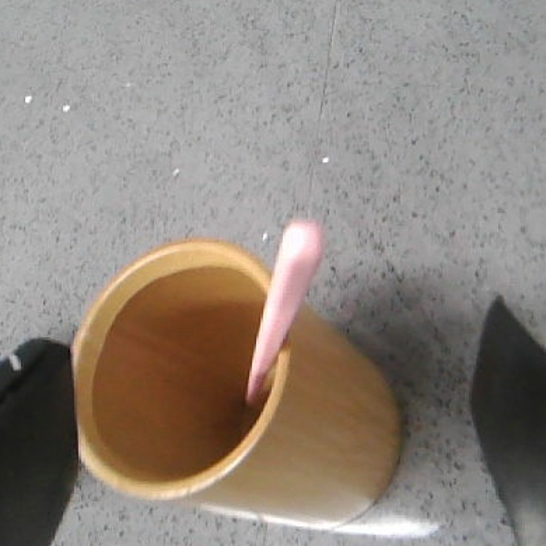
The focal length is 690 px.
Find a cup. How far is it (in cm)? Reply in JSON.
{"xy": [165, 339], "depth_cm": 26.4}
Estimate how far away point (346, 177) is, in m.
0.380
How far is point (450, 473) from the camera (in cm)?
29.0
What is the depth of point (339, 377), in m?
0.240
